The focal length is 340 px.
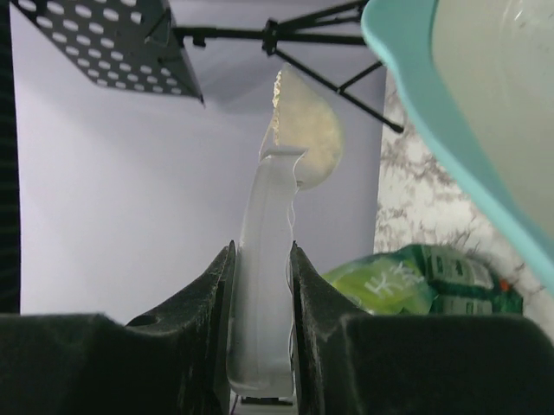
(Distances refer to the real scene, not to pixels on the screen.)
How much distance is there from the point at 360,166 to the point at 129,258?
0.65 metres

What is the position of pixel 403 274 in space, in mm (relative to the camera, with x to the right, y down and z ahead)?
(131, 68, 356)

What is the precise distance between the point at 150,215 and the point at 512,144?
79.2cm

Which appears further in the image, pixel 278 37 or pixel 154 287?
pixel 154 287

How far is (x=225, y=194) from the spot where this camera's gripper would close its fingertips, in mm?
740

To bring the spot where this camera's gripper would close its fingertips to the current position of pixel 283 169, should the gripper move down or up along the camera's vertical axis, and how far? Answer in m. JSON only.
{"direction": "up", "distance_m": 0.039}

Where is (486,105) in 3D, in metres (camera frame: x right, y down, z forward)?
(0.217, -0.109, 0.353)

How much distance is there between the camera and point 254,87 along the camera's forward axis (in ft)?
2.79

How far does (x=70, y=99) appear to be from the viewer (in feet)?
2.80

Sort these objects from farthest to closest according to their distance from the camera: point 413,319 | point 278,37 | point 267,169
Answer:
point 278,37
point 267,169
point 413,319

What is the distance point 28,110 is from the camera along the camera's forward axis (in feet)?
2.80

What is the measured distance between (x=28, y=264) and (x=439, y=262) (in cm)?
99.4

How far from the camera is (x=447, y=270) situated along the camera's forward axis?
1.262ft

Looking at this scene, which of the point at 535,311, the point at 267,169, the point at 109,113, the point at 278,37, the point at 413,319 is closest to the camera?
the point at 413,319

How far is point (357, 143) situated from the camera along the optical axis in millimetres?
866

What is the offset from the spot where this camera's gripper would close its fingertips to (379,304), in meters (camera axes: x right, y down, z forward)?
(0.103, 0.072, 0.177)

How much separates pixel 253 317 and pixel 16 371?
0.09 meters

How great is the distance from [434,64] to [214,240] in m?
0.66

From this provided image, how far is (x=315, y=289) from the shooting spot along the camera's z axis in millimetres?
95

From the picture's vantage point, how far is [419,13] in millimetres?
379

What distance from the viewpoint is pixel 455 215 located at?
0.50 m

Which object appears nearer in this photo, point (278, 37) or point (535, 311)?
point (535, 311)

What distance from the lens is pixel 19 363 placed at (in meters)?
0.03

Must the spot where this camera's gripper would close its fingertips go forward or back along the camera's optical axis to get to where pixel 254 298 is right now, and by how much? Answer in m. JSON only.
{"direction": "back", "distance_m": 0.032}

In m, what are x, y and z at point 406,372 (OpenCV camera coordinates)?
(0.012, 0.015, 0.031)

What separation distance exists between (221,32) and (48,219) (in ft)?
2.17

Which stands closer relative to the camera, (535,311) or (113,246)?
(535,311)
